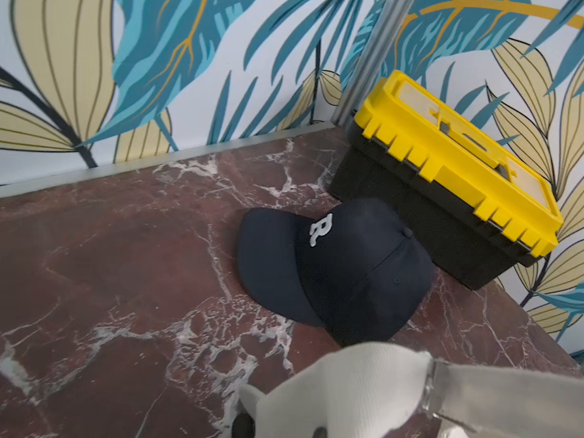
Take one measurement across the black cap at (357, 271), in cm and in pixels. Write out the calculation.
Actual span ≈ 22.7 cm
Endpoints: (242, 282), (432, 264)
Span in pixels = √((432 − 242)² + (282 − 264)²) = 191 px
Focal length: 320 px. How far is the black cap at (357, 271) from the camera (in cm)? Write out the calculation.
Distance = focal length × actual span ÷ span in pixels = 320 × 22.7 ÷ 191 = 38.0 cm
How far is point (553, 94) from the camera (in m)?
0.54
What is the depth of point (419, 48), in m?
0.64
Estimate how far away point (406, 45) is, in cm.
64.9
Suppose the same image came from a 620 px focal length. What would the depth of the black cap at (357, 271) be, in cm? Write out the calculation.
Distance = focal length × actual span ÷ span in pixels = 620 × 22.7 ÷ 191 = 73.7 cm
